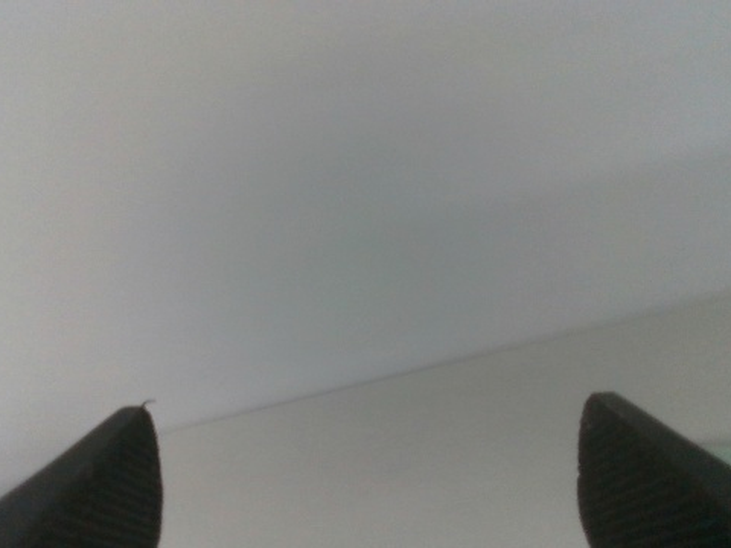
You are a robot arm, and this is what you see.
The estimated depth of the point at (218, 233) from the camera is 60 cm.
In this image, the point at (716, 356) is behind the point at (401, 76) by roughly 11 cm.
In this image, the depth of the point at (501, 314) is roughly 70 cm.
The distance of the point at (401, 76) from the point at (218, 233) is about 20 cm.
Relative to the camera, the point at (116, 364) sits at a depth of 64 cm.
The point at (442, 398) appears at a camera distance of 68 cm.
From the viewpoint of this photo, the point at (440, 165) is 60 cm away.
